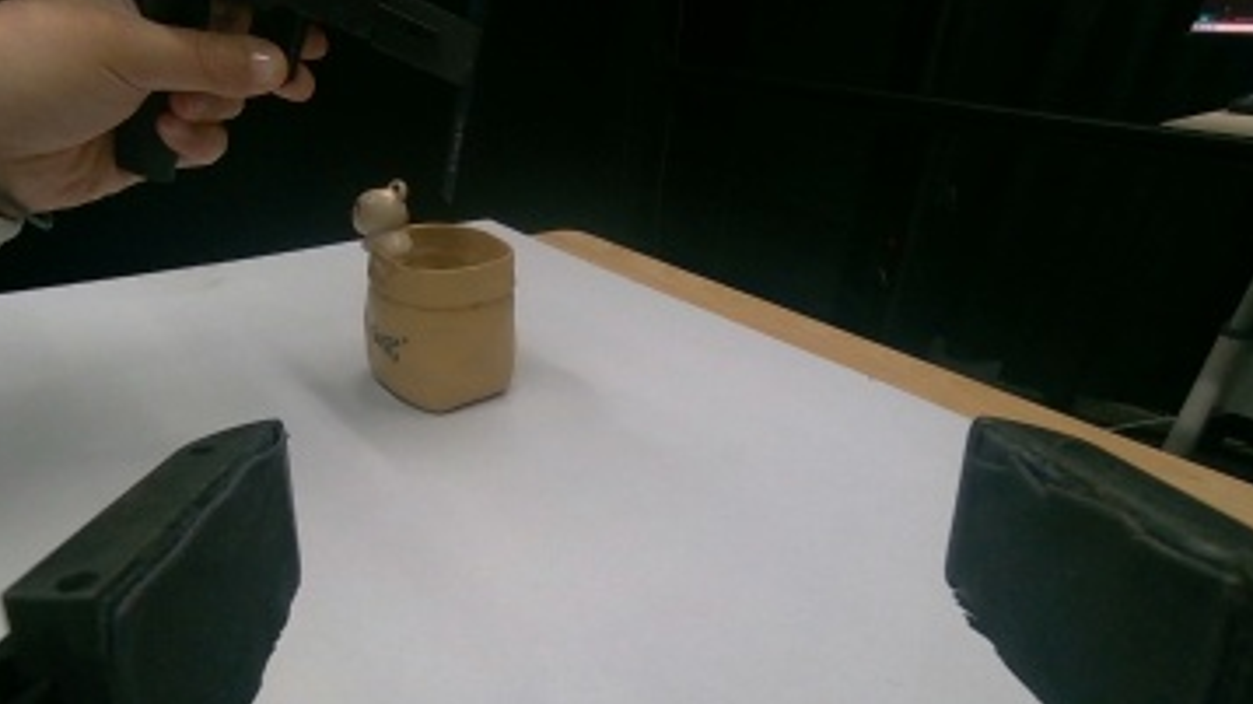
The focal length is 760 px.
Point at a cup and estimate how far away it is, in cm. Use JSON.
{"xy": [442, 313], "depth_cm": 36.4}
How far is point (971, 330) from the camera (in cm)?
205.1
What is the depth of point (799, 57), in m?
1.583
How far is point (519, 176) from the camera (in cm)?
125.7
